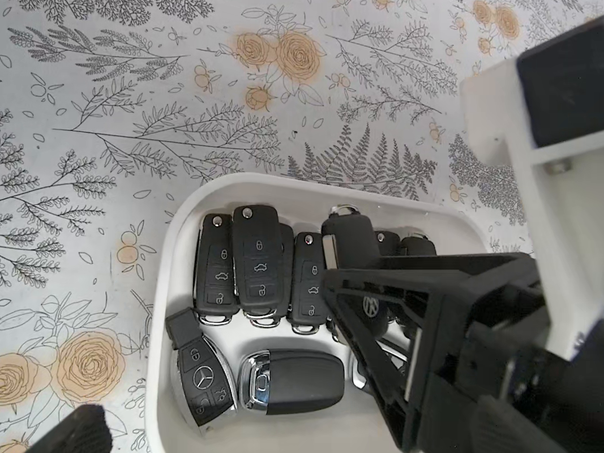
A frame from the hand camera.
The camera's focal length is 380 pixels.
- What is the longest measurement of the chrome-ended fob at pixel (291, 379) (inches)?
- Estimated 3.1 in.
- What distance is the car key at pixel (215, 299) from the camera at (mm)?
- That's 255 mm.
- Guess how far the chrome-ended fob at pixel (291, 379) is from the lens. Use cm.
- 26.6 cm, roughly.
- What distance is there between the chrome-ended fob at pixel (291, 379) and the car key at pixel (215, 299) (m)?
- approx 0.075 m
